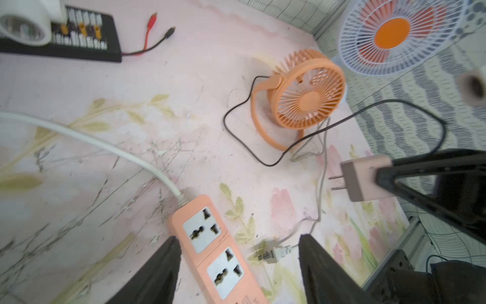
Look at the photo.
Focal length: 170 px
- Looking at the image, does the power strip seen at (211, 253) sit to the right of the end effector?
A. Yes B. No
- B
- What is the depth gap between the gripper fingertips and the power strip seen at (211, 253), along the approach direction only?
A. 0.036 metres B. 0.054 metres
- B
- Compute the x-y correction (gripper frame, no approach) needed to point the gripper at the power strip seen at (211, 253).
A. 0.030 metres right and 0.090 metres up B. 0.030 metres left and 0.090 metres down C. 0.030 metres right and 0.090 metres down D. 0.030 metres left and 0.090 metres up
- B
